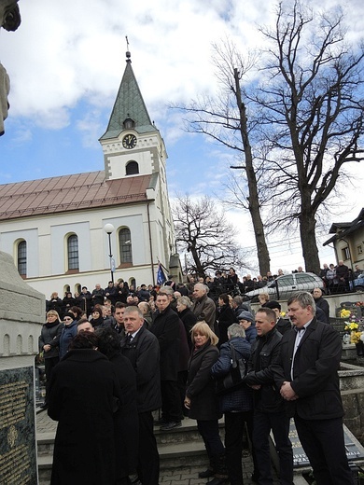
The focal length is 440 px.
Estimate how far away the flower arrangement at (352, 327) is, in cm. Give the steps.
Opposite edges: (344, 326), (359, 326)
Real size ≈ 29.0 cm
Apparent size = 359 − 344 = 15 px
Depth = focal length × real size / apparent size = 440 × 29.0 / 15 = 850.7 cm
